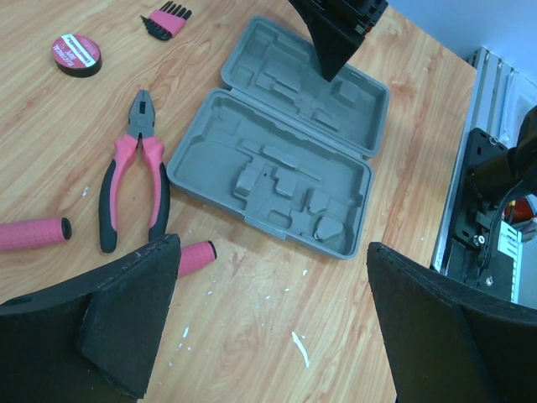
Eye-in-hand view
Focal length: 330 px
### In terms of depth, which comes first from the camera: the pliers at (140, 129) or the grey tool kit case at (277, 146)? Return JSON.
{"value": "pliers"}

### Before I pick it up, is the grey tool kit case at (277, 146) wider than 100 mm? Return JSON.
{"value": true}

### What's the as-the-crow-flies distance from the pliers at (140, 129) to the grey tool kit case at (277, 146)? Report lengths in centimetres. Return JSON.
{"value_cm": 14.2}

